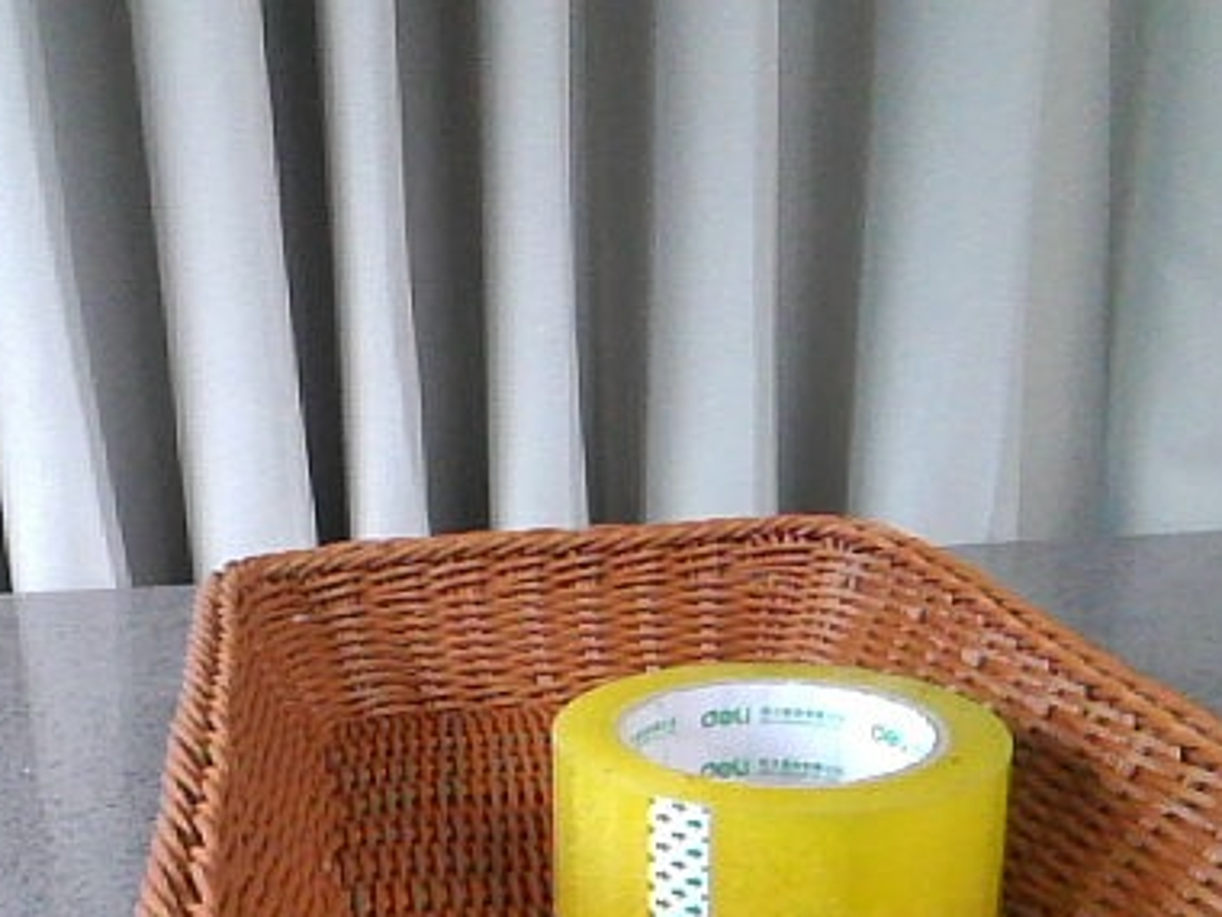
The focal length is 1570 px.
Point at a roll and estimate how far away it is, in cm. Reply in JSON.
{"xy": [783, 828], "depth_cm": 33.5}
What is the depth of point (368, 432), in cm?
74.4
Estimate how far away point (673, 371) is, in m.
0.755
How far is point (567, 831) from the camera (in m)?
0.377
